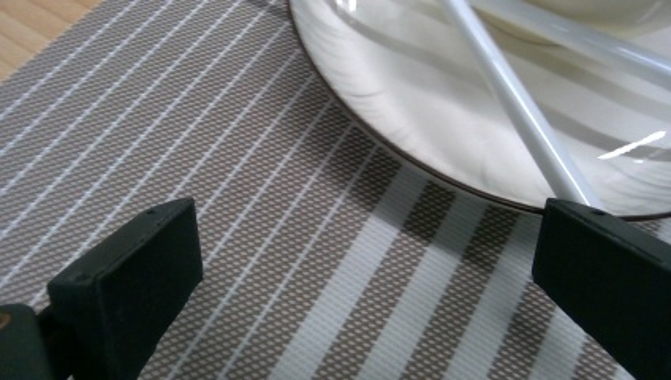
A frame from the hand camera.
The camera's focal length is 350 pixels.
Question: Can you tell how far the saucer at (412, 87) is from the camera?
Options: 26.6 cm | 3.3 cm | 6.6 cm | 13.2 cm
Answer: 13.2 cm

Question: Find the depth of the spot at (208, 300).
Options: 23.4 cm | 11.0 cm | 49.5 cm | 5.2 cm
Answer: 11.0 cm

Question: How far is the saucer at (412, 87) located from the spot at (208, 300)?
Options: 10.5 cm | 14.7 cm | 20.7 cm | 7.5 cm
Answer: 10.5 cm

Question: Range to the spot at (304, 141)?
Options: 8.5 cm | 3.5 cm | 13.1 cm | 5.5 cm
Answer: 13.1 cm

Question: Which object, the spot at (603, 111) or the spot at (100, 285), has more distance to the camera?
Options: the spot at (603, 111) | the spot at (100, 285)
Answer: the spot at (603, 111)

